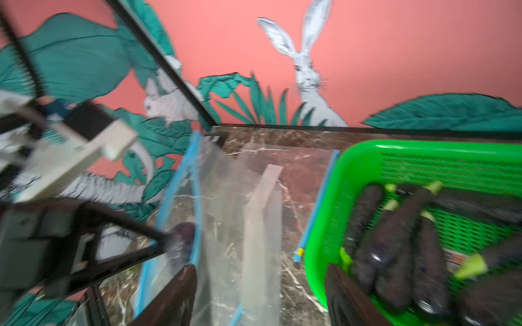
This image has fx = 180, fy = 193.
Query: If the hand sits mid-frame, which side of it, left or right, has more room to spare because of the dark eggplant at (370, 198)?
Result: left
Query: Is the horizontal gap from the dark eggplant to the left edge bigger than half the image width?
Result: yes
